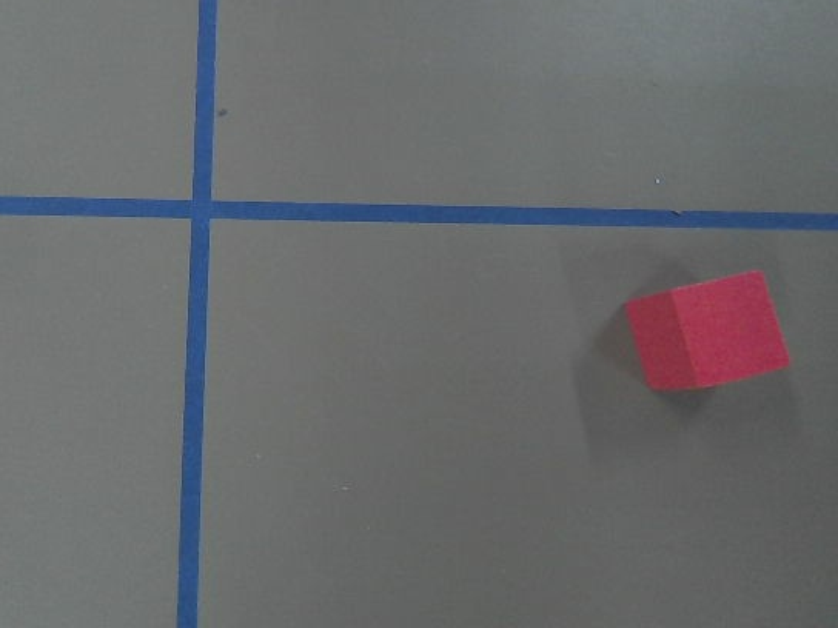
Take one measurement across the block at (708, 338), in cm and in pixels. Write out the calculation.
Real size ≈ 4.9 cm
Opposite edges: (694, 284), (721, 384)
Size in pixels = √((721 - 694)² + (384 - 284)²) = 104 px
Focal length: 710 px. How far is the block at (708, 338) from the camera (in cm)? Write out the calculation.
Distance = focal length × real size / size in pixels = 710 × 4.9 / 104 = 33.5 cm
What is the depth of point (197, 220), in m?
0.388
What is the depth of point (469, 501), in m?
0.377
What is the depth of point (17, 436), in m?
0.365
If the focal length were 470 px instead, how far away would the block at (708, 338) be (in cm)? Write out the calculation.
Distance = focal length × real size / size in pixels = 470 × 4.9 / 104 = 22.1 cm
